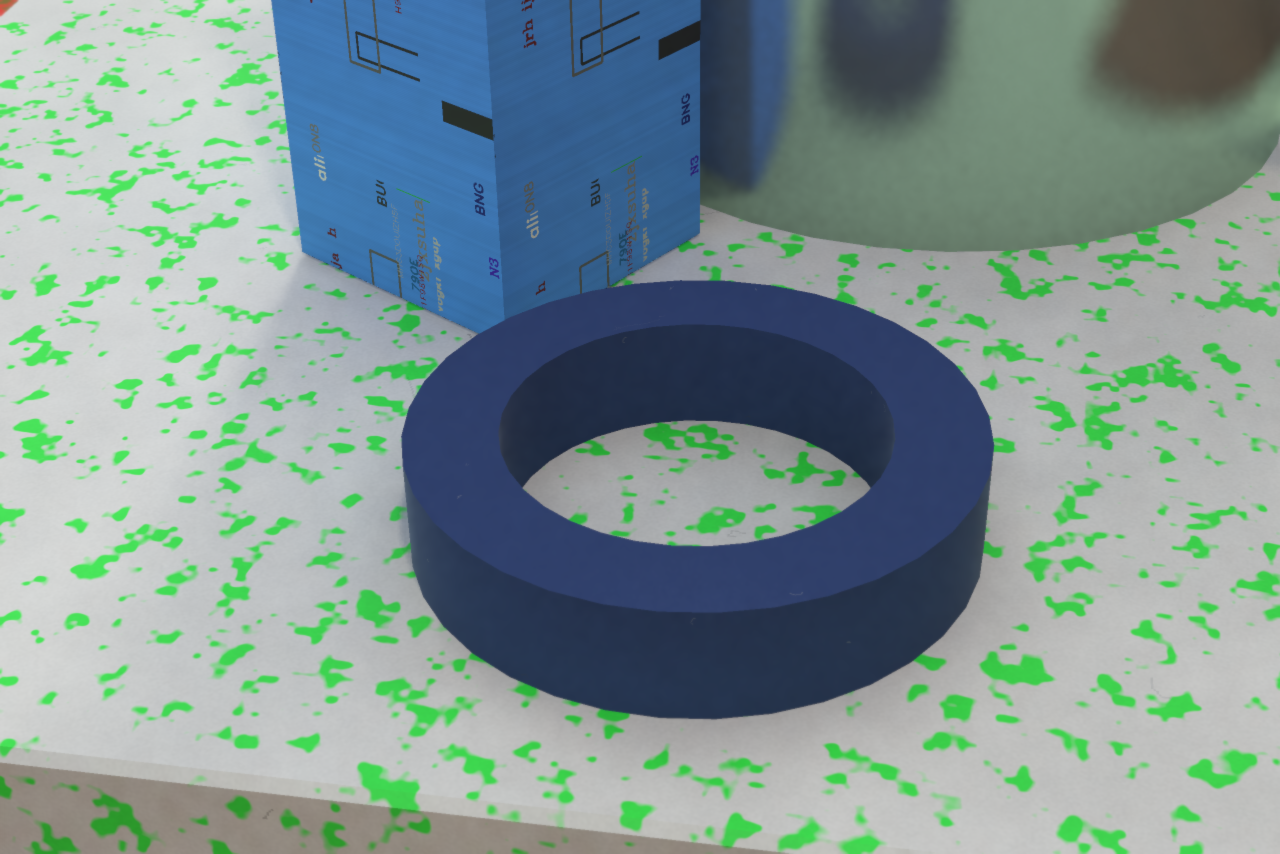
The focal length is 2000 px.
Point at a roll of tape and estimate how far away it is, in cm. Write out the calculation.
Pixel: (697, 601)
Opposite edges: (406, 499), (988, 499)
Apparent size = 988 − 406 = 582 px
Real size ≈ 10.6 cm
Distance = focal length × real size ÷ apparent size = 2000 × 10.6 ÷ 582 = 36.4 cm
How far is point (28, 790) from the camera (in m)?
0.350
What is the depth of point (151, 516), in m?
0.403
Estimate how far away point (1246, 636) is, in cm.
36.7
